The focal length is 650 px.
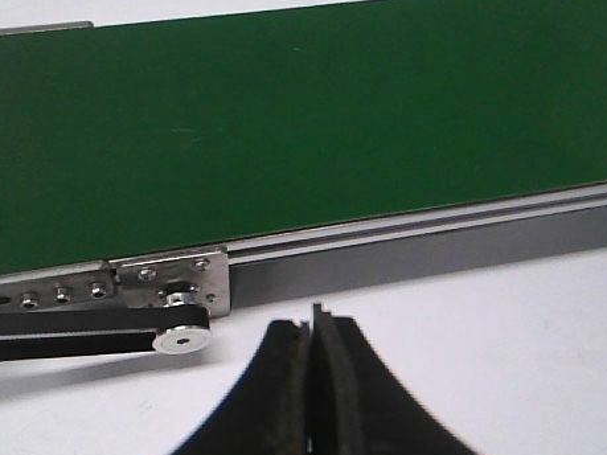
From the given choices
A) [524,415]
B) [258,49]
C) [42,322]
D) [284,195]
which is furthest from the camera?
[258,49]

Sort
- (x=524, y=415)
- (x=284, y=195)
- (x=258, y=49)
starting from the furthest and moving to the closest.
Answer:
(x=258, y=49) → (x=524, y=415) → (x=284, y=195)

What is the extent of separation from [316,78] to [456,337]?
15.9cm

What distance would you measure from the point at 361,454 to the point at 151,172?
0.255 m

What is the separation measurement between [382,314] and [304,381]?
0.853ft

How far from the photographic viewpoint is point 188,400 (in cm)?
32.6

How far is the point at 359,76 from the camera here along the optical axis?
0.352 metres

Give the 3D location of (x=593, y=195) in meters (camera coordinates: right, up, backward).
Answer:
(0.144, 0.016, -0.323)

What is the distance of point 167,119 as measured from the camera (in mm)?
329

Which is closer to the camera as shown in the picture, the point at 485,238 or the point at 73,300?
the point at 73,300

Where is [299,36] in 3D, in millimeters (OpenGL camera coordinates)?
(-2, 108, -366)

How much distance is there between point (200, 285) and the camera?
31.1cm

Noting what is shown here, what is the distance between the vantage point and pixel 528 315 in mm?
358

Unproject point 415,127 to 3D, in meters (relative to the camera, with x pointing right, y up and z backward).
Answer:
(0.058, 0.052, -0.334)

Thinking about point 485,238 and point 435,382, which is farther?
point 485,238

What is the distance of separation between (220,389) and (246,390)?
0.813 feet

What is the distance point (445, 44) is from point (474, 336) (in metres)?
0.164

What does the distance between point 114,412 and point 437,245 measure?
196 mm

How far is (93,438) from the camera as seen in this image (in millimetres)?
314

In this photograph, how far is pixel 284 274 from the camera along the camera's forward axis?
35.2 cm

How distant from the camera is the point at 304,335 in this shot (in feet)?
0.376

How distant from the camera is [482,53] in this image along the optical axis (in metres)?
0.365
